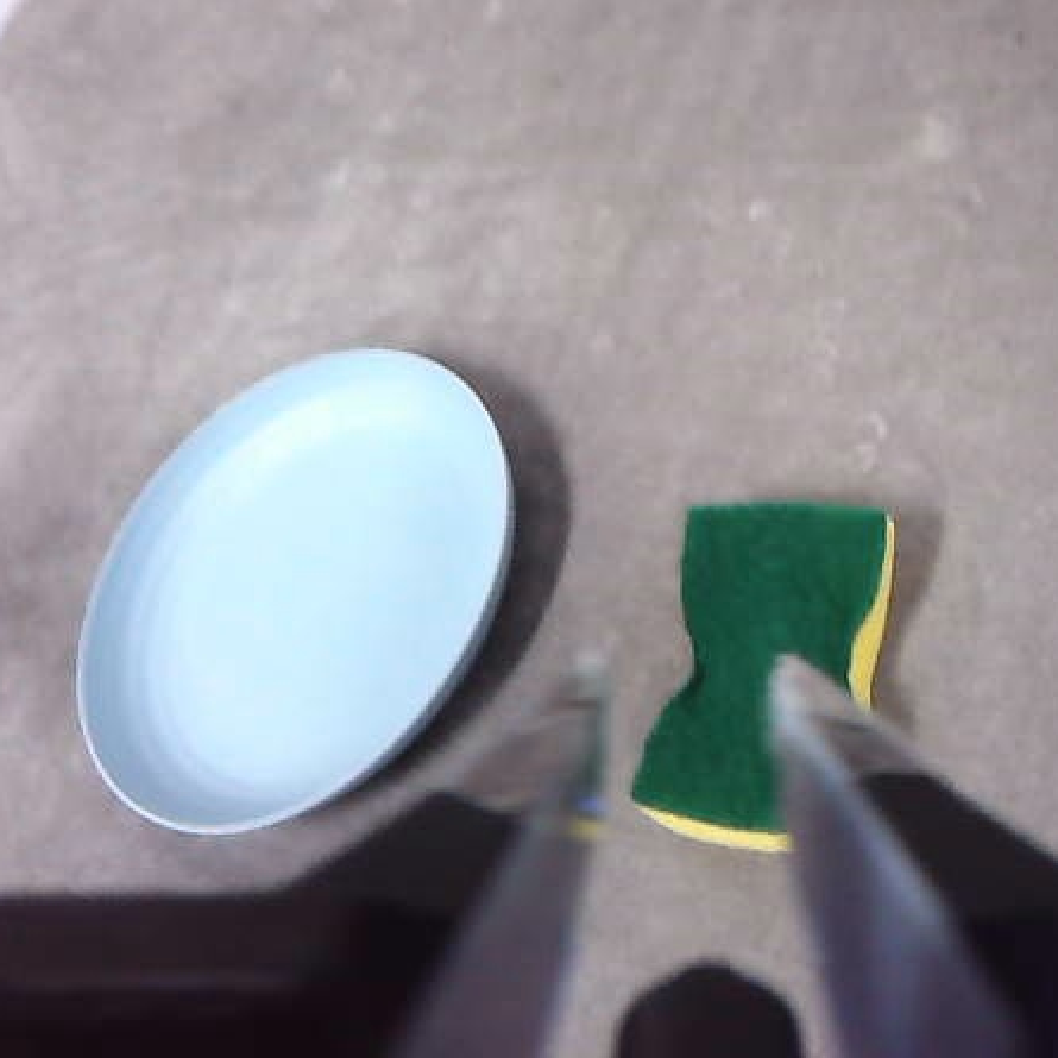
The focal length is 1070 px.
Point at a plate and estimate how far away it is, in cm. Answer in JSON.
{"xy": [300, 581], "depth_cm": 44.6}
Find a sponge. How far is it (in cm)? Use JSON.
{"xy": [781, 576], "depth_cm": 32.7}
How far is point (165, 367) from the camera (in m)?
0.56
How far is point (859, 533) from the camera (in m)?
0.33
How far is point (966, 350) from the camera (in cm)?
37.8
